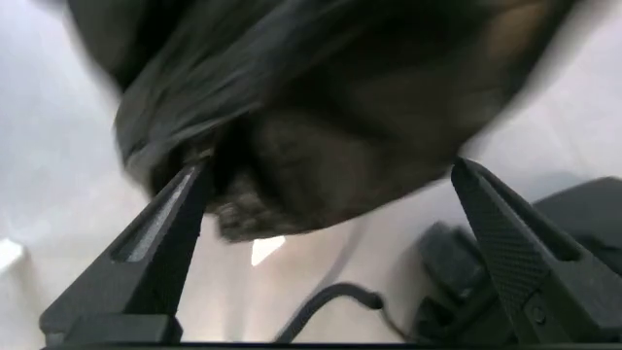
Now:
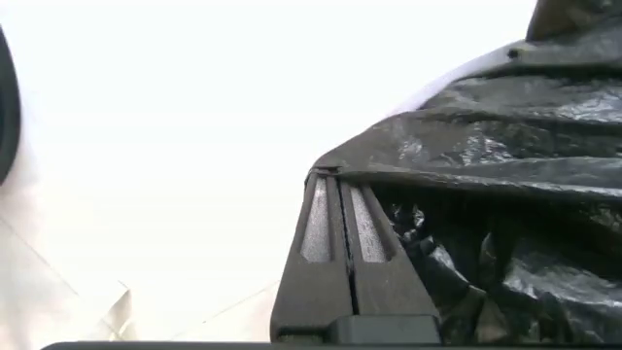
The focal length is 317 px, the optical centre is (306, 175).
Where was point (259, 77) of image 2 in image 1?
out of view
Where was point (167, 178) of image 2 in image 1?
[38, 112]
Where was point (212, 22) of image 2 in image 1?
out of view
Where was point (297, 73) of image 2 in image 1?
out of view
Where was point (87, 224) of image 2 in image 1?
out of view
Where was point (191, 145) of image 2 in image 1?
[57, 69]
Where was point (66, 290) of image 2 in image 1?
out of view
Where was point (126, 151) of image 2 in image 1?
out of view
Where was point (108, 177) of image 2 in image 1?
out of view
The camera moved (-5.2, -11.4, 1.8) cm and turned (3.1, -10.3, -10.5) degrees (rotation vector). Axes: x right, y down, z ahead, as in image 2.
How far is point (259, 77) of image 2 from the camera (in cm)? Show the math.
Same point in image 1: out of view, so can't triangulate
Depth by eye ~ 41.2 cm
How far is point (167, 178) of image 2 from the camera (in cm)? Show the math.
Same point in image 1: (38, 112)
Lens distortion: small
Corrected for the turn = (38, 112) rotated by (-3.1, 10.3, 10.5) degrees = (138, 99)
Shift in y = 99 - 178 = -79 px
Pixels from centre = 99 - 175 = -76 px
Depth = (focal length * move down - pixels from centre * move ahead) / shift = (317 * (-11.4) - (-76) * 1.8) / (-79) = (-3613.8 - (-136.8)) / (-79) = -3477 / (-79) = 44.0 cm
